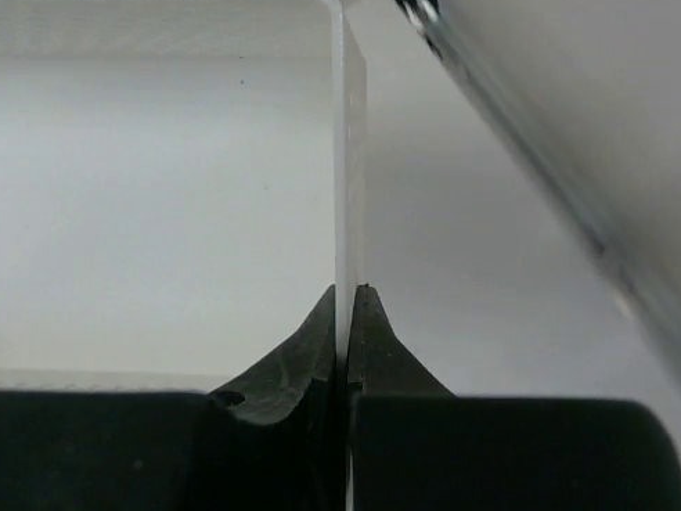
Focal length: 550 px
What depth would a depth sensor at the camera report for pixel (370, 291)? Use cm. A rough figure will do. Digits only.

14

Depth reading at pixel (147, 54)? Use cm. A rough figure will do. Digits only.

19

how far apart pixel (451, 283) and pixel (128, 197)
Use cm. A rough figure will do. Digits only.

27

